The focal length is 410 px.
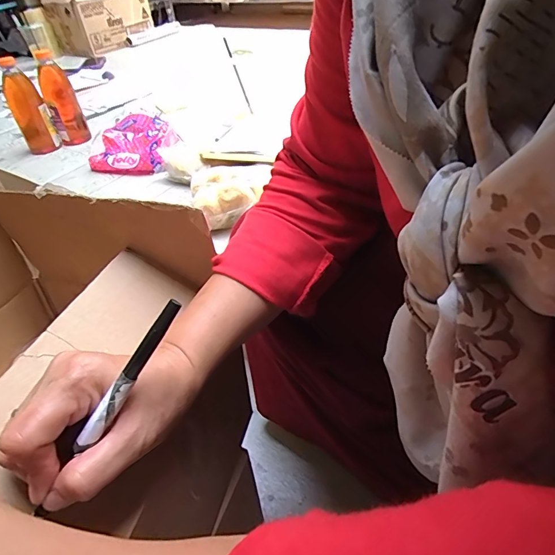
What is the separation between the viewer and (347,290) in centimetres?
34.8

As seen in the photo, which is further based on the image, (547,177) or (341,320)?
(341,320)

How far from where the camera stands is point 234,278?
300mm

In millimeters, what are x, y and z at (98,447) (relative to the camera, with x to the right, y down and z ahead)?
(-89, 84, 203)

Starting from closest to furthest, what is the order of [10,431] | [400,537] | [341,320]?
[400,537]
[10,431]
[341,320]

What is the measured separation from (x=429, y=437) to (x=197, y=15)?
249.7 centimetres

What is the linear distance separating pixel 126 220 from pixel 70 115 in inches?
36.42

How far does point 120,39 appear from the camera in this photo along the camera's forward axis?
1838 mm

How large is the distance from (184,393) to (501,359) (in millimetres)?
181

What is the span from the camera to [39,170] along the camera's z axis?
34.80 inches

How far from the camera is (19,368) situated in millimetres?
257

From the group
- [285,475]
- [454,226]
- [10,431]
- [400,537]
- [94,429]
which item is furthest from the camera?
[285,475]

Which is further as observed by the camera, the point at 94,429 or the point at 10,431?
the point at 94,429

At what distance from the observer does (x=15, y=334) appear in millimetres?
419

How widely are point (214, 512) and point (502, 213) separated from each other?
401 millimetres

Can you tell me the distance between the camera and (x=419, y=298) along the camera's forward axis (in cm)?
14.7

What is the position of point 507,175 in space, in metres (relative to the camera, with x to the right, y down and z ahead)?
(0.053, -0.024, 0.093)

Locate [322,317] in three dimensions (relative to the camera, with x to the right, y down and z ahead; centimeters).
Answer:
(3.9, 3.5, 35.1)

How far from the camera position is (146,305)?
331 millimetres

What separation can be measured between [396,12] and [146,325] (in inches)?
10.50

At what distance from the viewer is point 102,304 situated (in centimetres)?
31.1

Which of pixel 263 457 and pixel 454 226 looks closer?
pixel 454 226
